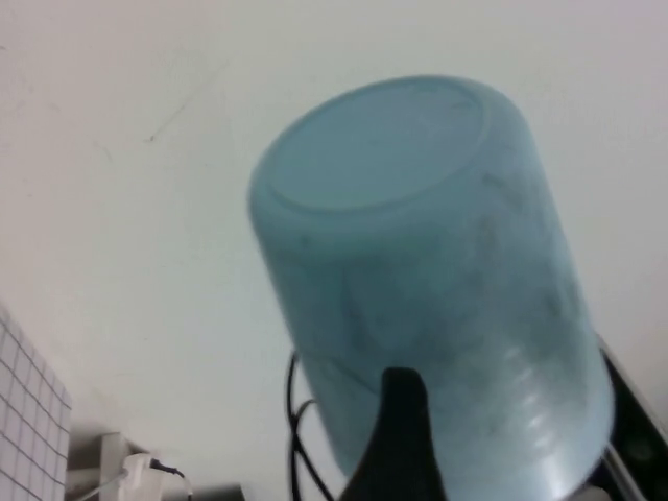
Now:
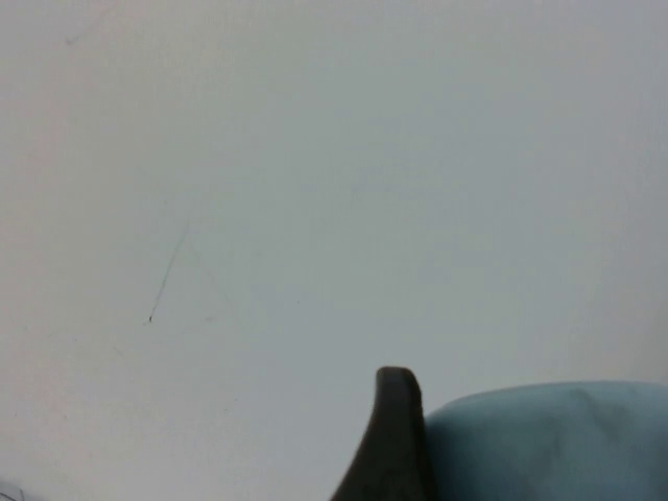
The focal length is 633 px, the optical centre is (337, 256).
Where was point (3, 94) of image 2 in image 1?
out of view
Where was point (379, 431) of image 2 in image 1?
on the gripper
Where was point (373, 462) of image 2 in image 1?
on the gripper
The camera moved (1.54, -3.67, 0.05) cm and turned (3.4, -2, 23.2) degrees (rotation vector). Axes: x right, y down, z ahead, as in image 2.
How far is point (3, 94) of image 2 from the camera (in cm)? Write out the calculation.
In image 1: out of view, so can't triangulate
Estimated depth ≈ 39.0 cm
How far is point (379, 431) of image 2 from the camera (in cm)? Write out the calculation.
In image 1: it moves with the camera, so can't triangulate
Estimated depth ≈ 9.6 cm
